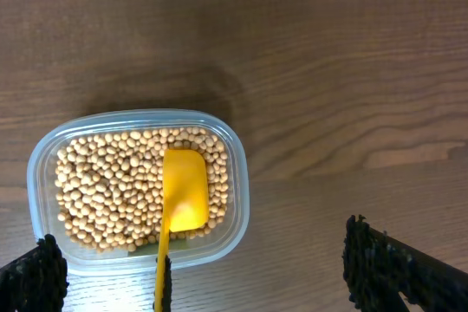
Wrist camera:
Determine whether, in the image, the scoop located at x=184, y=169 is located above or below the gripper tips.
above
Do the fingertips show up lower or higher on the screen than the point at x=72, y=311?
higher
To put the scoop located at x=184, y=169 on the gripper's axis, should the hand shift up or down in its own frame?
down
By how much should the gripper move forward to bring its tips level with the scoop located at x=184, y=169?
118mm
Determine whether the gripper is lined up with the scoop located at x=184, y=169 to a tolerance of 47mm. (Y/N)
Y
